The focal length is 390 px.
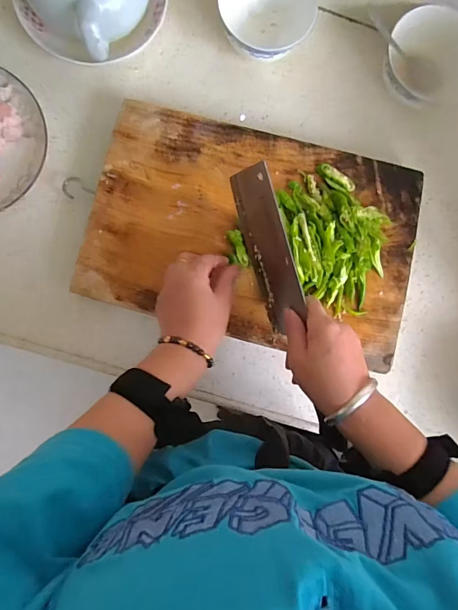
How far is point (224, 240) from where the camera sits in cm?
45.2

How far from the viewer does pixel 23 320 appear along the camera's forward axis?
1.552ft

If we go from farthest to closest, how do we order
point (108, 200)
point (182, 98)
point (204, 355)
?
point (182, 98), point (108, 200), point (204, 355)

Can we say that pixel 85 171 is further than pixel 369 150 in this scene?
No

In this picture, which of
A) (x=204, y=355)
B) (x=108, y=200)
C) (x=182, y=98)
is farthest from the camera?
(x=182, y=98)

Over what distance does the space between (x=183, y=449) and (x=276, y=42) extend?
50.3 centimetres

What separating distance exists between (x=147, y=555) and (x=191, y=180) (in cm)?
37.0

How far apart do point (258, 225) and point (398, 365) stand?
28.2 cm

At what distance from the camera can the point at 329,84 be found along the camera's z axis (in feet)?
1.651

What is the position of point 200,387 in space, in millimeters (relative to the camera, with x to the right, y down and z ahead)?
(-36, 103, 491)

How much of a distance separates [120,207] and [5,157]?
0.154m

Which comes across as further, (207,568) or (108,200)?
(108,200)

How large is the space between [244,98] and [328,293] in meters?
0.271

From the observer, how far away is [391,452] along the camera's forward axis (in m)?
0.317

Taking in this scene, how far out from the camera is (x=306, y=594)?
0.169 metres

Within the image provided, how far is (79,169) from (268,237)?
0.836ft

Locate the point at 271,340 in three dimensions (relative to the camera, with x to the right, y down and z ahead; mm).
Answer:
(51, 42, 461)

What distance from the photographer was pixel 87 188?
1.515 ft

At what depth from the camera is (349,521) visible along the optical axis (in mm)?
230

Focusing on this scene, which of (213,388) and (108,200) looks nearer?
(108,200)

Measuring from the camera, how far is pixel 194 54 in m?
0.481

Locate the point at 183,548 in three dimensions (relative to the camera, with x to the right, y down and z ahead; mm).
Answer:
(-22, 119, 193)

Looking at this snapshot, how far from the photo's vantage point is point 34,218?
472 millimetres
